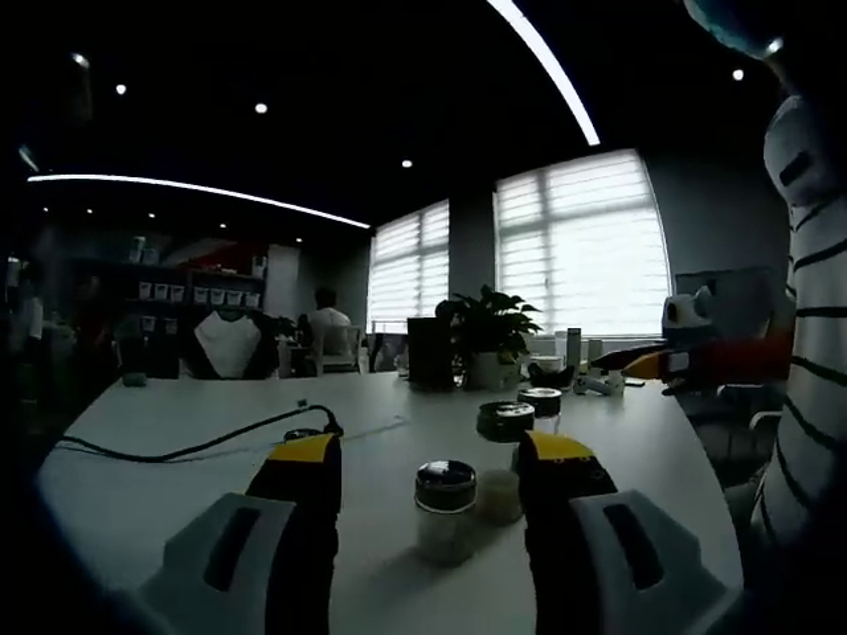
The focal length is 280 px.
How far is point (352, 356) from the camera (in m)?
2.703
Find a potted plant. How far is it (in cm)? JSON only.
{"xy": [492, 323], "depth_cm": 96.4}
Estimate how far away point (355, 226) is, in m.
4.750
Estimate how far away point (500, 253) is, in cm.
285.3
